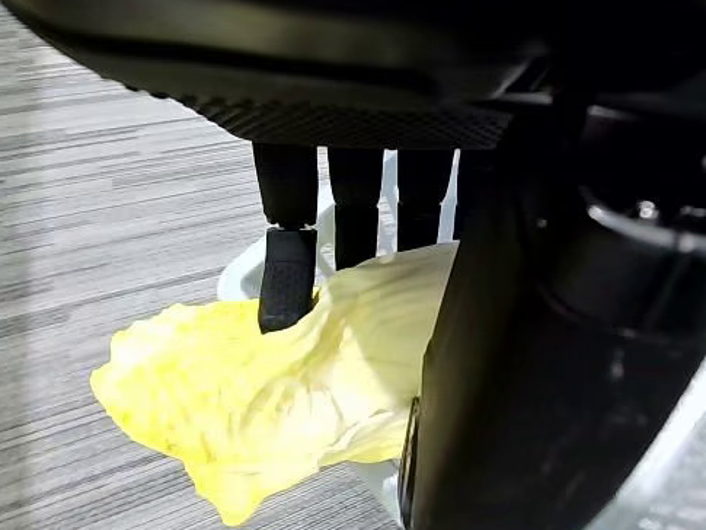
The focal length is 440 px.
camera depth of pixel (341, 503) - 60.1 cm
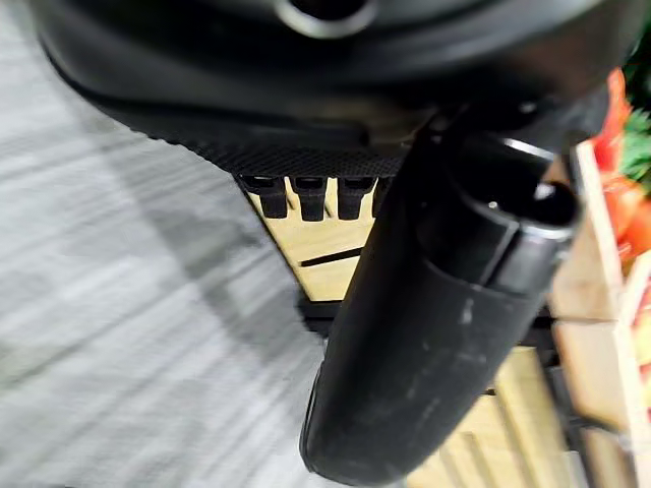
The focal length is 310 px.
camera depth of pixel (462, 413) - 6.6 cm
